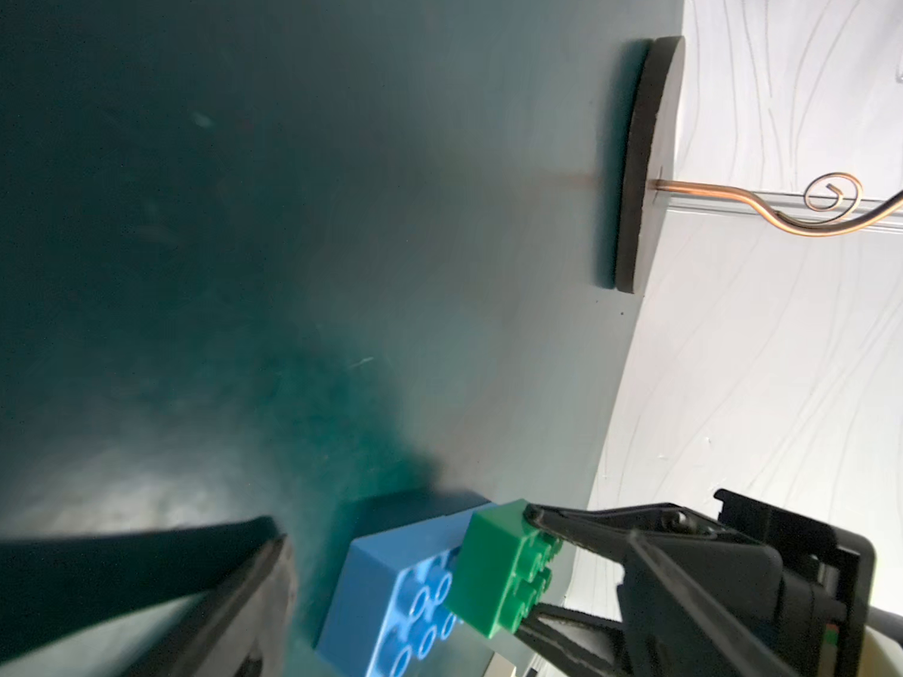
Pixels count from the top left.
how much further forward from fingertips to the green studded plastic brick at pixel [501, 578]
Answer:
about 2.3 cm
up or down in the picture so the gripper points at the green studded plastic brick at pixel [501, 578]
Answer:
down
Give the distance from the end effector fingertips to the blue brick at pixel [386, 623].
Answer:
about 3.4 cm
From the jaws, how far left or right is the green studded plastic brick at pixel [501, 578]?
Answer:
right: 1.4 cm
